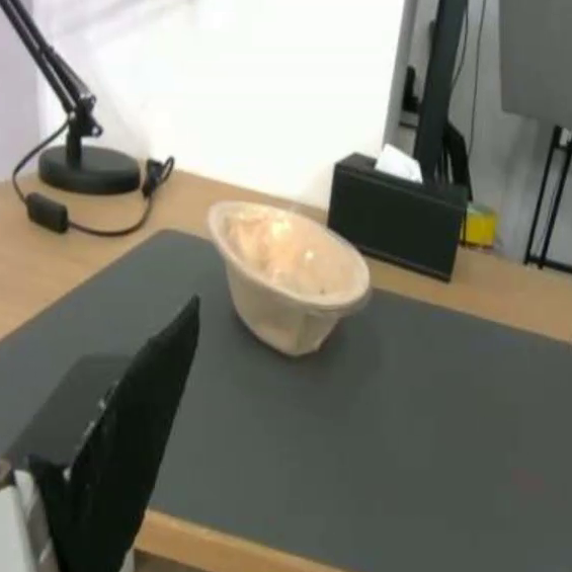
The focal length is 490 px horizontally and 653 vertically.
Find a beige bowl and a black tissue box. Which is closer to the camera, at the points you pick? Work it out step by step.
Beige bowl: pixel (320, 272), depth ≈ 53.7 cm
Black tissue box: pixel (405, 222), depth ≈ 72.3 cm
Compare the depths: 53.7 < 72.3
Closer: beige bowl
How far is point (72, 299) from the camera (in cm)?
47.9
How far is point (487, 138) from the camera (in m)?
3.148
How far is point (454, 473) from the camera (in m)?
0.395
